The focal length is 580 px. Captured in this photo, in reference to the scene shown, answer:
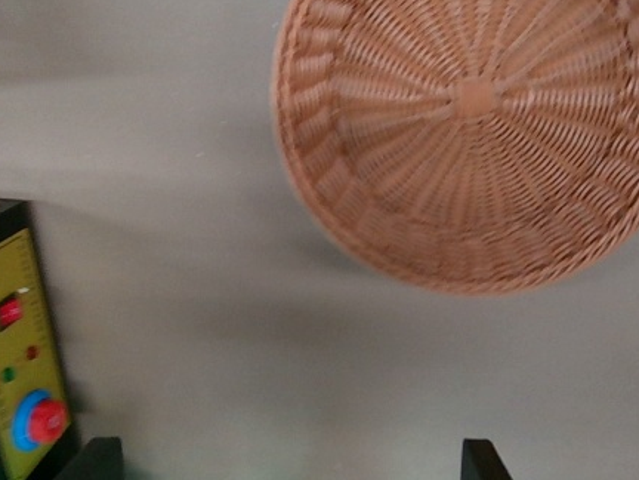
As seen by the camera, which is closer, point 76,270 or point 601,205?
point 601,205

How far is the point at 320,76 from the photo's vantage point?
0.432 meters

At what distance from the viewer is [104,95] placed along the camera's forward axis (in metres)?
0.495

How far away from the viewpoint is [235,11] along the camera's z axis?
1.478 ft

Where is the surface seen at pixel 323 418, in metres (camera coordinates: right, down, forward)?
(0.004, 0.184, 0.587)

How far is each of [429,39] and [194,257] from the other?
0.922 feet

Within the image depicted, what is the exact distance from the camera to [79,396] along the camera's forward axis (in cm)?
62.9

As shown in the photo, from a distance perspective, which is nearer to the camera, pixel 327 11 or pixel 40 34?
pixel 327 11

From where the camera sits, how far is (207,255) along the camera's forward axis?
0.536 metres

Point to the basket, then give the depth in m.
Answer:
[493,92], 0.429 m

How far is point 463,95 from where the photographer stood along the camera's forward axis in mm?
434

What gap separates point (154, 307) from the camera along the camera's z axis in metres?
0.569

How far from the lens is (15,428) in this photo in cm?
53.1

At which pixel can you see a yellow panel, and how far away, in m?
(5, 344), 0.515 m

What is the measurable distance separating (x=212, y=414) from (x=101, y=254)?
8.00 inches

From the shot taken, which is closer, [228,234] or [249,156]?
[249,156]

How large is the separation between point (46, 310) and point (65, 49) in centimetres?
25.2

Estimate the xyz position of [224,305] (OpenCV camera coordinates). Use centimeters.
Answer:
(-9.2, 6.4, 55.5)

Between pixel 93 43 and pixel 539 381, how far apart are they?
491mm
